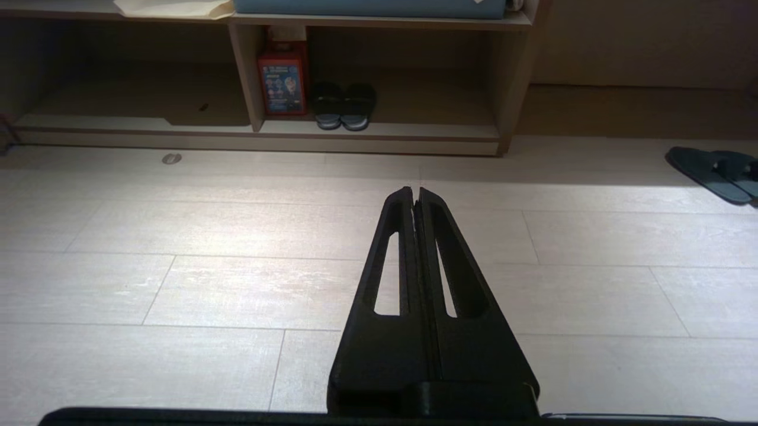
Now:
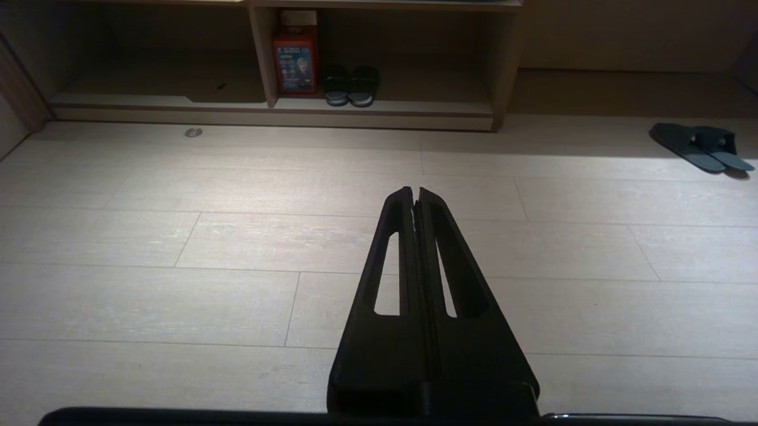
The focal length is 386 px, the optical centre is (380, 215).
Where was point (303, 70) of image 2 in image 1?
[291, 90]
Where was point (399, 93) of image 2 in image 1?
[396, 115]
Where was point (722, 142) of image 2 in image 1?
[747, 169]
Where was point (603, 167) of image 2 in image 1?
[618, 198]
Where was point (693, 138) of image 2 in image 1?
[715, 165]
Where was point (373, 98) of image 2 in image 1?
[368, 120]
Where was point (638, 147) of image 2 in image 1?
[654, 173]
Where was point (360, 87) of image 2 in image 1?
[354, 108]
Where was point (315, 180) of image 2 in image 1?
[304, 216]
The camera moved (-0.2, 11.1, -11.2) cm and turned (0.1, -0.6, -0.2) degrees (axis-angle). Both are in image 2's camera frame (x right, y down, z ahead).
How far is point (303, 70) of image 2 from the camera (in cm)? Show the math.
In image 1: (291, 90)
Lens distortion: small
Without the rotation = (291, 90) rotated by (-0.1, 0.6, 0.2) degrees = (296, 91)
Shift in y = 91 - 70 = 21 px
Pixels from centre = 91 - 215 = -124 px
Depth = (focal length * move down - pixels from centre * move ahead) / shift = (386 * 11.1 - (-124) * (-11.2)) / 21 = (4284.6 - 1388.8) / 21 = 2895.8 / 21 = 137.9 cm
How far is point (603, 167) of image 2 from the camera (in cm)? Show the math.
In image 1: (618, 198)
Lens distortion: small
Without the rotation = (618, 198) rotated by (-0.1, 0.6, 0.2) degrees = (624, 199)
Shift in y = 199 - 167 = 32 px
Pixels from centre = 199 - 215 = -16 px
Depth = (focal length * move down - pixels from centre * move ahead) / shift = (386 * 11.1 - (-16) * (-11.2)) / 32 = (4284.6 - 179.2) / 32 = 4105.4 / 32 = 128.3 cm
